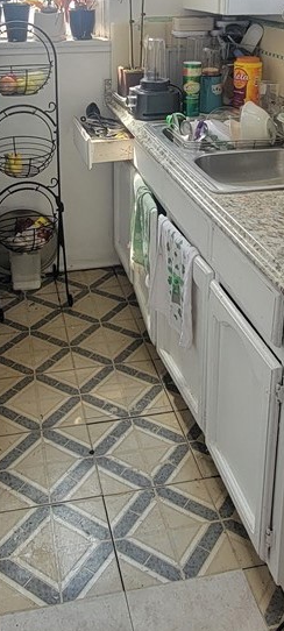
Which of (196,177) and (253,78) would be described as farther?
(253,78)

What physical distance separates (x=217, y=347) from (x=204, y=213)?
0.35m

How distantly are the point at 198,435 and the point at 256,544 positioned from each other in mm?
604

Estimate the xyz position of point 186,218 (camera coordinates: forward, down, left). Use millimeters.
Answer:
(1903, -286, -130)

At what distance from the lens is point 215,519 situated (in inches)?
79.3

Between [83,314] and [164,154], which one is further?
[83,314]

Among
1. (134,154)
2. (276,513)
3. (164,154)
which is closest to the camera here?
(276,513)

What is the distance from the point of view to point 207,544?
1.95 m

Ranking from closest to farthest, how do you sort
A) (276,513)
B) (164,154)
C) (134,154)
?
(276,513) < (164,154) < (134,154)

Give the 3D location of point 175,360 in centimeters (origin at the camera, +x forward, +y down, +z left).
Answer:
(229, 13, -11)

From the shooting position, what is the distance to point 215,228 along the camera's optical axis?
1665mm

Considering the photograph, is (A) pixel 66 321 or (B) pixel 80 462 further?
(A) pixel 66 321

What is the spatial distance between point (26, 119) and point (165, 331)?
1.21 meters

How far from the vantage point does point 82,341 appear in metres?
2.77

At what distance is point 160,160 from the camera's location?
6.83ft

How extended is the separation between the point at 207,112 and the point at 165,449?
1.23 meters

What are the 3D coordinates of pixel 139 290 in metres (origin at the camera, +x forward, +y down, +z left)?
(2.70, -0.12, 0.01)

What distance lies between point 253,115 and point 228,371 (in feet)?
2.85

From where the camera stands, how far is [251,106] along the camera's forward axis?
2.12m

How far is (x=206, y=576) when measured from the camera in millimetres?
1862

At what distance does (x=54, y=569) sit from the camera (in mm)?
1885

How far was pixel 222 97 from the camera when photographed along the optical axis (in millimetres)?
2569

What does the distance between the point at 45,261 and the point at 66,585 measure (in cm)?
163
